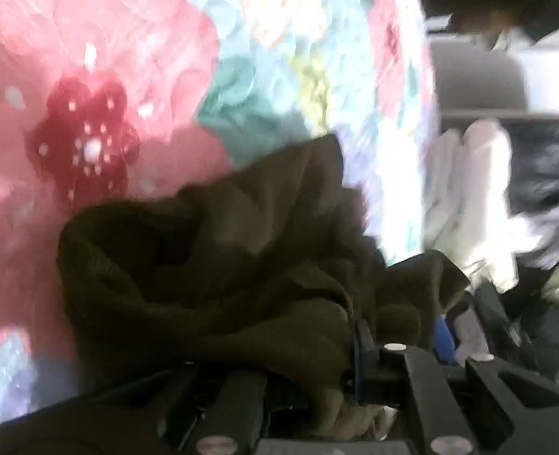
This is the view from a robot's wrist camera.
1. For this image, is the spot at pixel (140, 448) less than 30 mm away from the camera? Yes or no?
no
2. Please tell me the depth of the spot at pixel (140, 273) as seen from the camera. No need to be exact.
approximately 122 mm
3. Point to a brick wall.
no brick wall in view
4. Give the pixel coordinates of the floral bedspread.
(59, 66)
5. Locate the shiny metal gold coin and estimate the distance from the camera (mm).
no shiny metal gold coin visible
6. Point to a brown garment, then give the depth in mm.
(240, 275), 131 mm
